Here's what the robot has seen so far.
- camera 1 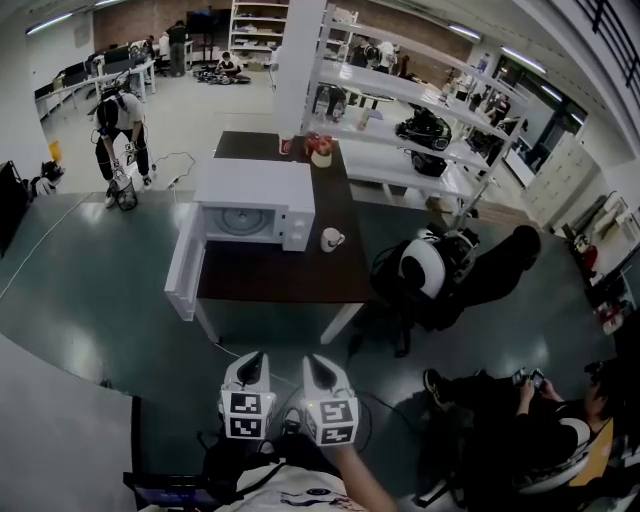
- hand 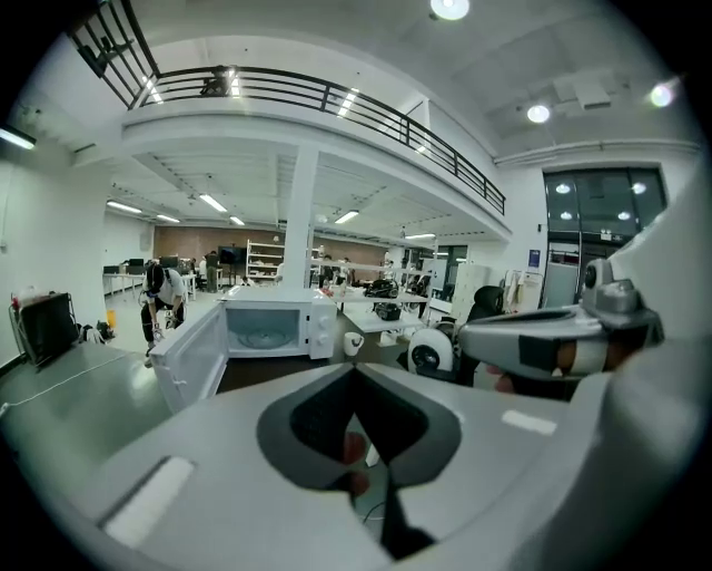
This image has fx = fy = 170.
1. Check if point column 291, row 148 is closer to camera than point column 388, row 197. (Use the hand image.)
Yes.
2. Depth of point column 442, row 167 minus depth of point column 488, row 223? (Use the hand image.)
Approx. -1.7 ft.
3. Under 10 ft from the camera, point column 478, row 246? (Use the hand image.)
No.
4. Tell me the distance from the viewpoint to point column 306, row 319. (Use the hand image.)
Approx. 2.0 ft.
